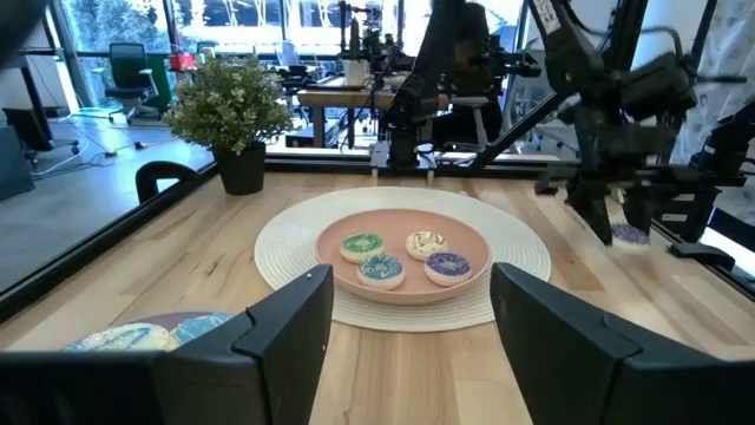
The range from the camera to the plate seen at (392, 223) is 0.515 m.
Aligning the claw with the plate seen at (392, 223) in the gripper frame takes 0.004 m to the right and 0.126 m down.
